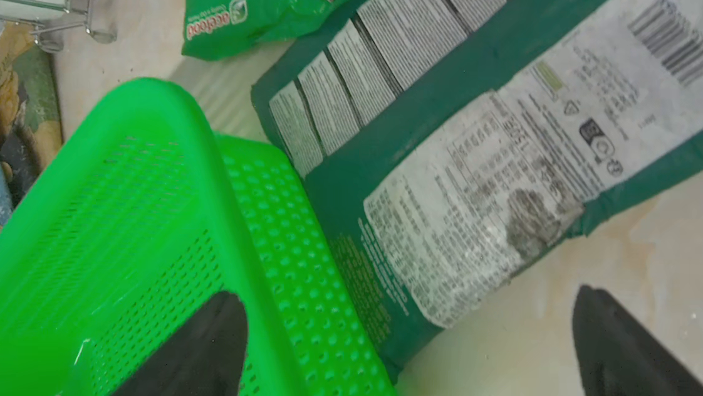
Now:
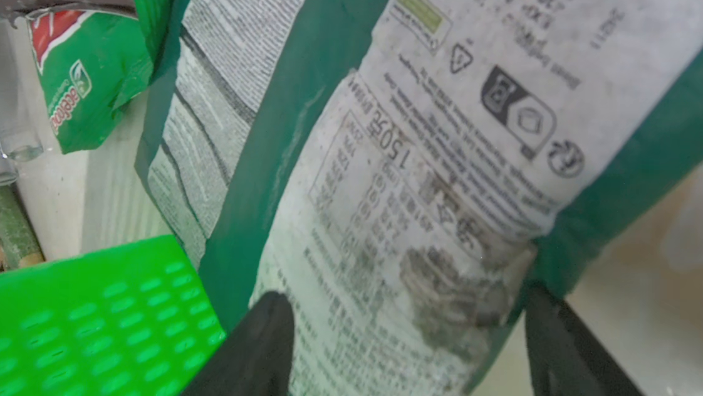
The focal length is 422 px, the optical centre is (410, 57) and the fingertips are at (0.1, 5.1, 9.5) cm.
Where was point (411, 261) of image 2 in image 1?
[517, 195]
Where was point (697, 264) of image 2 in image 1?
[643, 242]
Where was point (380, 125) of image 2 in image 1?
[512, 125]
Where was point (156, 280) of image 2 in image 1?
[277, 170]
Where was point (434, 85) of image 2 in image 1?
[551, 115]
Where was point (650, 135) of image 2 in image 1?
[647, 173]
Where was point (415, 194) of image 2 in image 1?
[528, 163]
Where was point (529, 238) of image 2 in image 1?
[583, 201]
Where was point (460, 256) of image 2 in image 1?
[548, 198]
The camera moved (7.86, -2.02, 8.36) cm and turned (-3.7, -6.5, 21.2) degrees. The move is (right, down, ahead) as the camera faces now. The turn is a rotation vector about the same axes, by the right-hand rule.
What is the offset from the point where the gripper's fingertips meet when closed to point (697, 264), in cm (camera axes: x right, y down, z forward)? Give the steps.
Same point in image 1: (643, 242)
Lens distortion: small
Without the rotation = (643, 242) rotated by (3.7, 6.5, -21.2) degrees = (755, 114)
Parallax in y = 114 - 264 = -150 px
Pixels from centre = 114 - 57 = 57 px
Depth = (focal length × move down - pixels from centre × move ahead) / parallax = (422 × (-2.02) - 57 × 8.36) / (-150) = (-852.44 - 476.52) / (-150) = -1328.96 / (-150) = 8.9 cm
Right of the camera ≈ 6.0 cm
Down from the camera ≈ 4.0 cm
Offset = (right, down, depth) - fingertips = (6.0, 4.0, 8.9) - (0.1, 5.1, 9.5) = (5.9, -1.1, -0.6) cm
Would the fingertips close on that exact spot? no
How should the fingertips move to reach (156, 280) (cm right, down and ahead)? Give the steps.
Same point in image 1: (277, 170)
Lens distortion: small
Without the rotation = (277, 170) rotated by (3.7, 6.5, -21.2) degrees = (371, 170)
Parallax in x = 371 - 156 = 215 px
Pixels from centre = 371 - 410 = -39 px
Depth = (focal length × move right - pixels from centre × move ahead) / parallax = (422 × 7.86 - (-39) × 8.36) / 215 = (3316.92 - (-326.04)) / 215 = 3642.96 / 215 = 16.9 cm
Right of the camera ≈ -10.1 cm
Down from the camera ≈ 8.4 cm
Offset = (right, down, depth) - fingertips = (-10.1, 8.4, 16.9) - (0.1, 5.1, 9.5) = (-10.2, 3.3, 7.4) cm
Would the fingertips close on that exact spot? no
